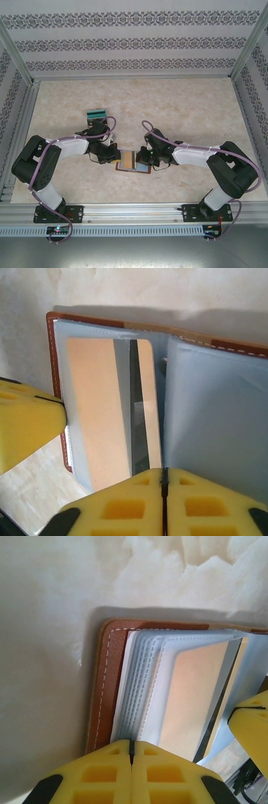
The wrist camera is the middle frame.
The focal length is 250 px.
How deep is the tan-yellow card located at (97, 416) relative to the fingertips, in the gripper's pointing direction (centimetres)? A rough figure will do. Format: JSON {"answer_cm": 3}
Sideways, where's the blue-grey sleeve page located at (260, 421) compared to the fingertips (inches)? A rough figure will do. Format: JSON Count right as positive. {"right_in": 1}
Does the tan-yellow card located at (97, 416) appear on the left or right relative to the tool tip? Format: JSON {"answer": "left"}
